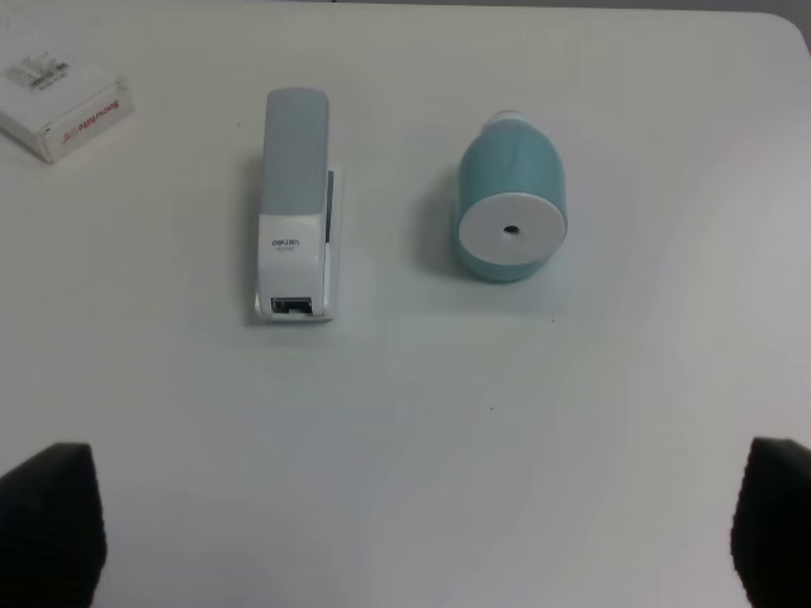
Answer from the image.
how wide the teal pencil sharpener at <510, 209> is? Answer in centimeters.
About 5.8 centimeters across.
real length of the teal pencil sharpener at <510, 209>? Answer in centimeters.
Around 10.0 centimeters, longest side.
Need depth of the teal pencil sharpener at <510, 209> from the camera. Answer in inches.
I'd estimate 16.2 inches.
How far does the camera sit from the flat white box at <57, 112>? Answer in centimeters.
Estimated at 51.8 centimeters.
